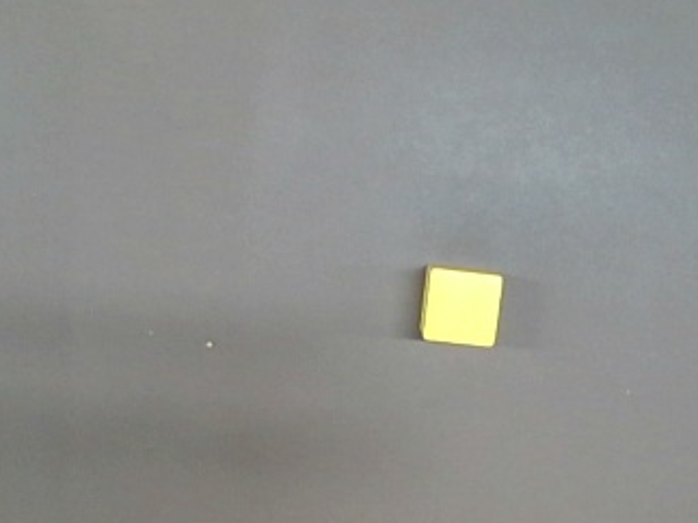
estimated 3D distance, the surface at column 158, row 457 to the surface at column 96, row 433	5.1 centimetres
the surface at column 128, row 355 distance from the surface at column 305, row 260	15.2 centimetres
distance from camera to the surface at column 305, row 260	61.8 centimetres
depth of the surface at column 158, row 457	63.0 centimetres
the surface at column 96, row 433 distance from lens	63.2 centimetres
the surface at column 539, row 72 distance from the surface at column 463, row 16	6.7 centimetres
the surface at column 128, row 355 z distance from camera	62.7 centimetres
